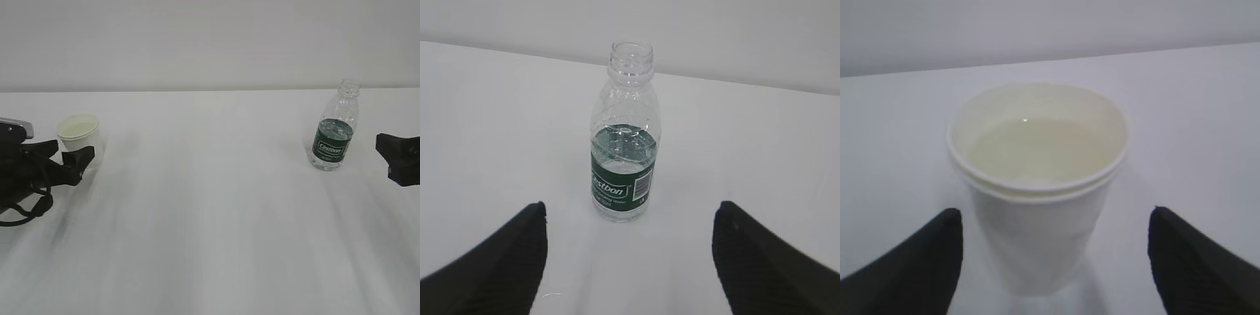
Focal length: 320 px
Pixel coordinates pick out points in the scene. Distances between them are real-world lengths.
The direct distance between pixel (x=801, y=44) and pixel (x=682, y=74) works out to 180 mm.
The bottle near (x=623, y=183) appears at a camera distance of 269 mm.
From the camera's viewpoint, the farther of pixel (x=682, y=74) and pixel (x=440, y=77) is pixel (x=682, y=74).
Of pixel (x=629, y=201) and pixel (x=537, y=34), the more distant from the viewpoint is pixel (x=537, y=34).
Pixel (x=801, y=44) sits 483 mm from the camera.
